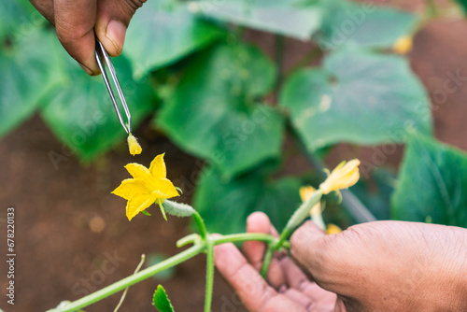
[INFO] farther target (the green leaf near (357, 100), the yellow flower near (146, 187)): The green leaf
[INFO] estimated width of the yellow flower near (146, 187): 3.3 cm
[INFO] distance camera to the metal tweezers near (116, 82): 32.7 cm
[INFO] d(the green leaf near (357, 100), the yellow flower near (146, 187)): 29.6 cm
